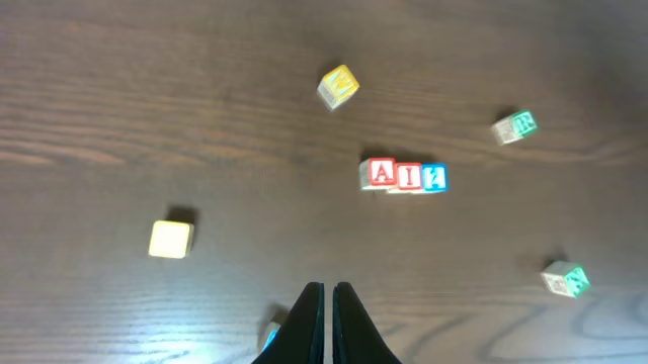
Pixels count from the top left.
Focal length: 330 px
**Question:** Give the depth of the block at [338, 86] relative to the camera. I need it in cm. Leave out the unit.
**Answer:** 34.5

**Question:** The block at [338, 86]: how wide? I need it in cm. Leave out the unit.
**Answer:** 4.0

